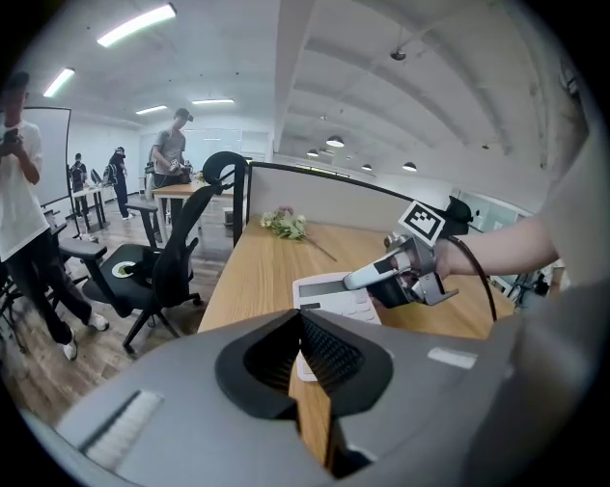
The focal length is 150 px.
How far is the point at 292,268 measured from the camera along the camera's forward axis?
36.0 centimetres

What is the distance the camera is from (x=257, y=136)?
435.2 cm

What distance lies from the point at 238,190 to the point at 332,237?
57.9 cm

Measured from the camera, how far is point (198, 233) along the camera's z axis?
5.980ft

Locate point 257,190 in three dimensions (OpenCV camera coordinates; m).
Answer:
(-0.236, -0.264, 0.675)

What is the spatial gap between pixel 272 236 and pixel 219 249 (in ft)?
4.708

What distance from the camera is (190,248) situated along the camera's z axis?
63.7 cm

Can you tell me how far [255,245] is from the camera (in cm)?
42.5

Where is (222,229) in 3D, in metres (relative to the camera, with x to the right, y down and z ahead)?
(-1.303, -0.229, 2.102)

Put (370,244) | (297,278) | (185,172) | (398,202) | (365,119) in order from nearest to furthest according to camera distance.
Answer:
1. (297,278)
2. (370,244)
3. (398,202)
4. (185,172)
5. (365,119)

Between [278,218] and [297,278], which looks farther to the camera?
[278,218]

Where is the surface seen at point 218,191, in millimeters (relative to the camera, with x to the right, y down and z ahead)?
(-374, -227, 554)

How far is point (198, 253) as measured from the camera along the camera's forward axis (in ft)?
4.707

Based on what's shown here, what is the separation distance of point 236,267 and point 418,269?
0.355m

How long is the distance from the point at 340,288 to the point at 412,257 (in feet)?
0.420

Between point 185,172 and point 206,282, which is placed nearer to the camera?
point 206,282

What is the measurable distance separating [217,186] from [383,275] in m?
0.652

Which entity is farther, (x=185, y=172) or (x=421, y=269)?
(x=185, y=172)

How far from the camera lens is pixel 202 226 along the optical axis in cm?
207.0

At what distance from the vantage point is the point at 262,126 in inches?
161.03

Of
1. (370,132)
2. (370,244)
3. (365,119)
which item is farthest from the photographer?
(370,132)

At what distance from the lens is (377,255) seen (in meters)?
0.535

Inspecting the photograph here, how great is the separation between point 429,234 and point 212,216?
10.215ft
